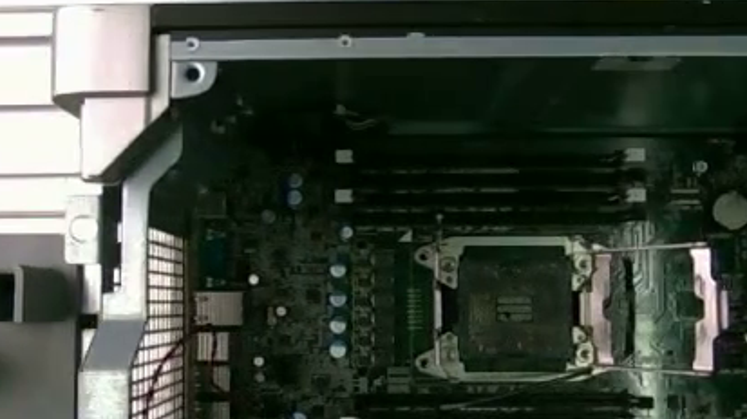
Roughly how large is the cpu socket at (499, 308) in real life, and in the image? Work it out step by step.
Real span: about 8.6 cm
Opposite edges: (435, 310), (604, 307)
Span in the image = sqrt((604 - 435)^2 + (310 - 307)^2) = 169 px
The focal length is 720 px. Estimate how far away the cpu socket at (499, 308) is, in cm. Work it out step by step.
Depth = focal length * real span / span in the image = 720 * 8.6 / 169 = 36.6 cm
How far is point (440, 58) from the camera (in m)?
0.23
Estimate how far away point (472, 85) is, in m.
0.29
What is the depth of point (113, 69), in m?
0.23
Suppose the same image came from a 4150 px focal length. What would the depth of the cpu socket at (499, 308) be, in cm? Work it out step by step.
Depth = focal length * real span / span in the image = 4150 * 8.6 / 169 = 211.2 cm
